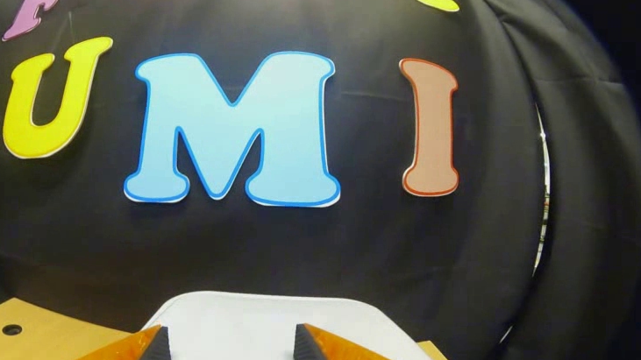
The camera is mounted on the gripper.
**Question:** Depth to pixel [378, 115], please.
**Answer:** approximately 18.8 in

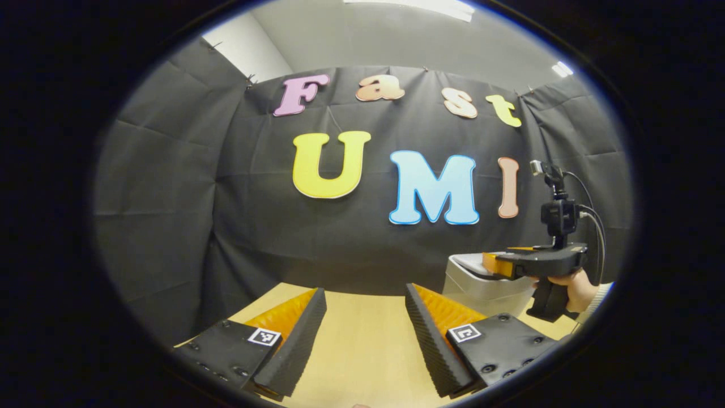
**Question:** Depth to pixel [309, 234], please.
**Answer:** approximately 30.3 in

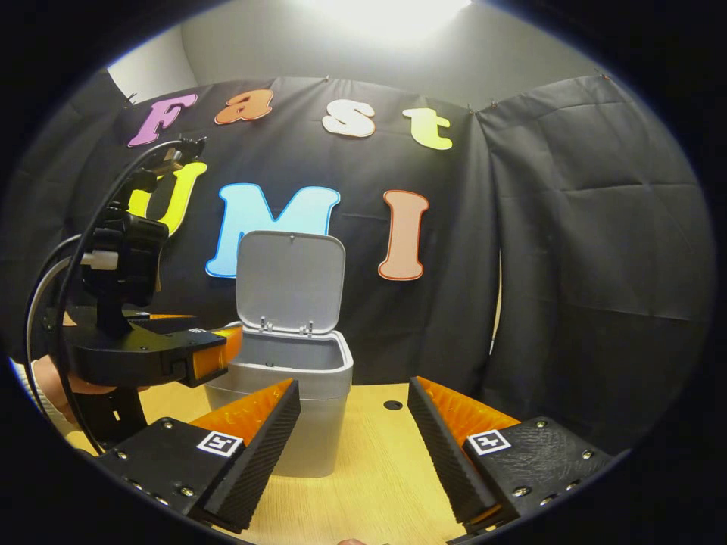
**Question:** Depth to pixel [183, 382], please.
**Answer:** approximately 4.8 in

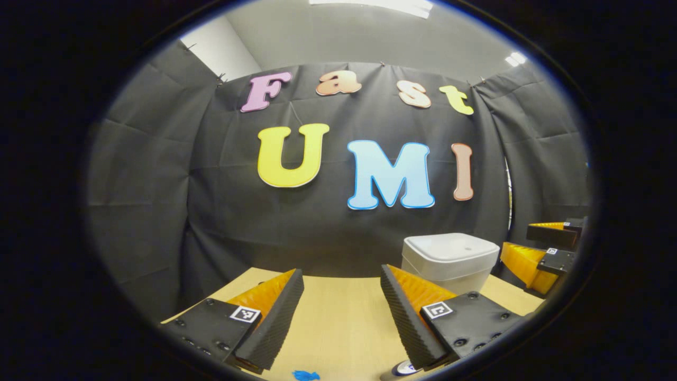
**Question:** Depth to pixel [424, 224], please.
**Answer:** approximately 29.9 in

